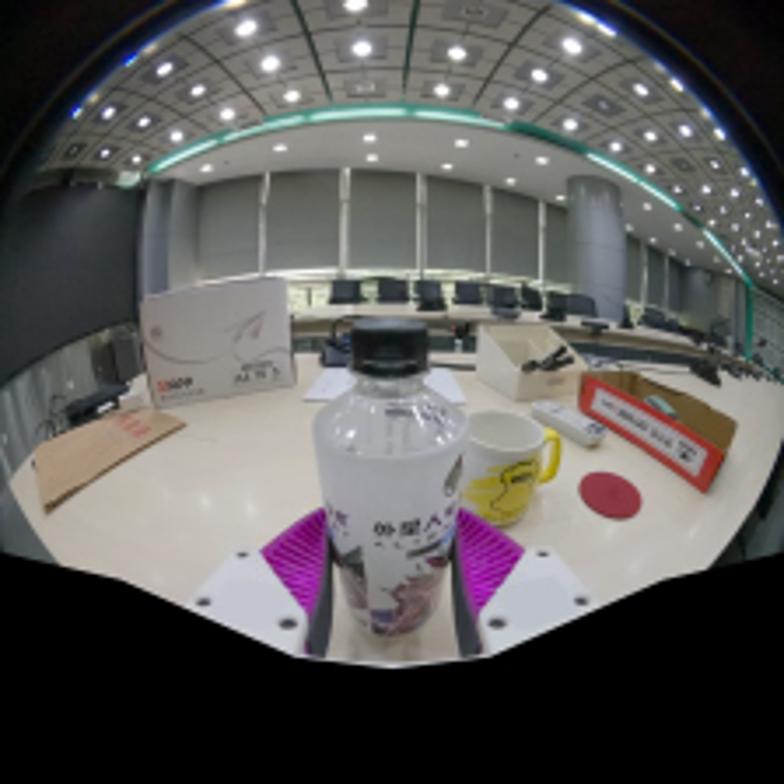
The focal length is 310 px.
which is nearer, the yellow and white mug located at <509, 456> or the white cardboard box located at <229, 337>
the yellow and white mug
